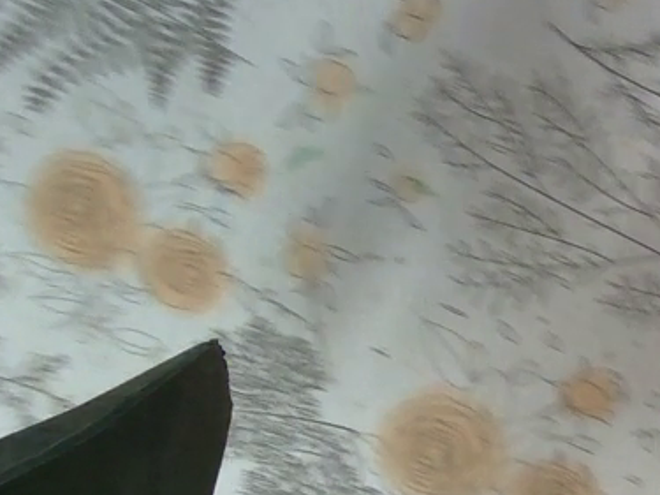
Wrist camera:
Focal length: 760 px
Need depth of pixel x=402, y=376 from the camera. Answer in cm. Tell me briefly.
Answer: Looking through the camera, pixel x=402, y=376 is about 25.3cm away.
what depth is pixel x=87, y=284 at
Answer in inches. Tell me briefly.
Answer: Pixel x=87, y=284 has a depth from the camera of 10.9in.
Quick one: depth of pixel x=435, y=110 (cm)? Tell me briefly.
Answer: Pixel x=435, y=110 lies at roughly 24.4cm from the camera.
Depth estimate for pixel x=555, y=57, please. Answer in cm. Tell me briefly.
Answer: Pixel x=555, y=57 appears at a camera distance of 23.4cm.
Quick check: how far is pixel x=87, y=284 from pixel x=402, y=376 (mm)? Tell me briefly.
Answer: As the crow flies, pixel x=87, y=284 to pixel x=402, y=376 is 114mm.
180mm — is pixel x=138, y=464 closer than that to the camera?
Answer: yes
